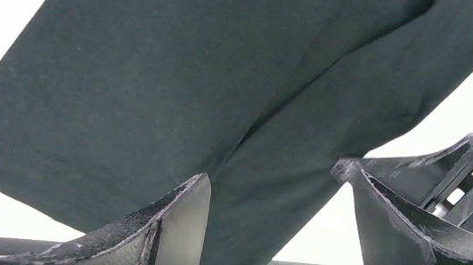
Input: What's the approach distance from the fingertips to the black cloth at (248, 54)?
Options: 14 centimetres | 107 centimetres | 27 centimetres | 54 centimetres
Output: 14 centimetres
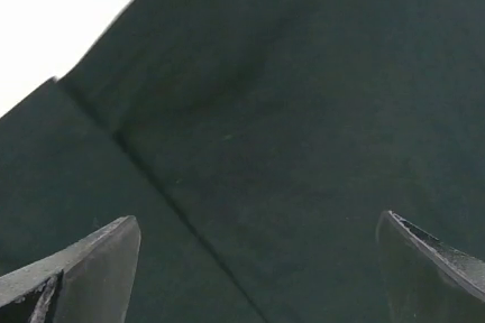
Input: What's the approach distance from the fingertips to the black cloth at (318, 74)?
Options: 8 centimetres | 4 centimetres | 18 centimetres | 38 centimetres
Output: 18 centimetres
